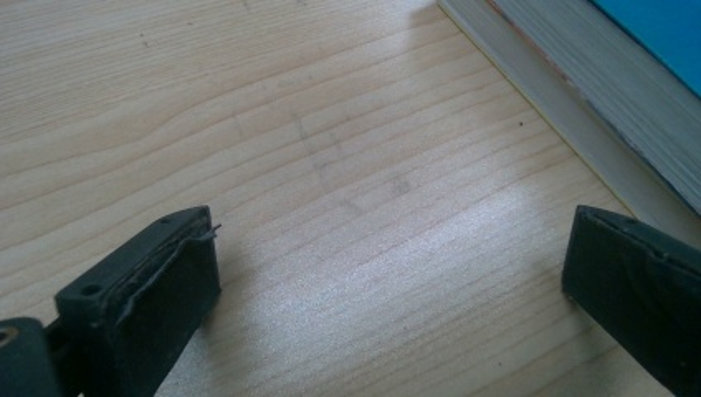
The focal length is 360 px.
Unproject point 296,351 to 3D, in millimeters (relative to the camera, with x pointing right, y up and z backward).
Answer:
(-14, -39, -91)

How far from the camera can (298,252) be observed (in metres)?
0.102

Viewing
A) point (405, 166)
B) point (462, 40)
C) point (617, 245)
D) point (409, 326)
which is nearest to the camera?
point (617, 245)

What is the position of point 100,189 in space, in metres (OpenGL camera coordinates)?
(-0.078, 0.003, -0.111)

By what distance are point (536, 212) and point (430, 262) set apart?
0.036 m

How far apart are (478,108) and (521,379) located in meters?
0.084

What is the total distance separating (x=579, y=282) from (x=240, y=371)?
0.274 feet

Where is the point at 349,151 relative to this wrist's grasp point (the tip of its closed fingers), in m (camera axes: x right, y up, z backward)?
(-0.010, 0.023, -0.003)

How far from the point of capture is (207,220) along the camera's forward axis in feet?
0.272

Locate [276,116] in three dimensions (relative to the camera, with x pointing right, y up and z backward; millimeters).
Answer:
(-25, 28, -123)

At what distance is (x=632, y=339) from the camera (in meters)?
0.070

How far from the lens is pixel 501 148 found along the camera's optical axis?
11.7 cm

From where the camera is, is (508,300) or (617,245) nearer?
(617,245)

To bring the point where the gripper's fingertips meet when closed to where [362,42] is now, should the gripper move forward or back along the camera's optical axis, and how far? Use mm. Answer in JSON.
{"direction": "forward", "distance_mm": 24}

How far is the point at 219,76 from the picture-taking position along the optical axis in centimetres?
13.1

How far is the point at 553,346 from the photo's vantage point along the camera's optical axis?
9.1cm

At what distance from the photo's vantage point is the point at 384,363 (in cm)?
9.0

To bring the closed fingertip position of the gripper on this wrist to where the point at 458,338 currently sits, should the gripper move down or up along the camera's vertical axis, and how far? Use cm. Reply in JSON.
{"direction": "down", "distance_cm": 2.9}

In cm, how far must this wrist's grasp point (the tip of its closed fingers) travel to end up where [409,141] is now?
2.8

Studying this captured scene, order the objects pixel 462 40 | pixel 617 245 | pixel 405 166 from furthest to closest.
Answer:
pixel 462 40, pixel 405 166, pixel 617 245

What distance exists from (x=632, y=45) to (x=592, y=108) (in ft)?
0.063

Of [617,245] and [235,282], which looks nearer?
[617,245]

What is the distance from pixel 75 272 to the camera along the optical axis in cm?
10.0

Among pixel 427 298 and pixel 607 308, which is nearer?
pixel 607 308

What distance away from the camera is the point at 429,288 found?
0.321 ft

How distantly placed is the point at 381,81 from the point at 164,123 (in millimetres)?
77

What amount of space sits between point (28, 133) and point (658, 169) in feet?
0.626
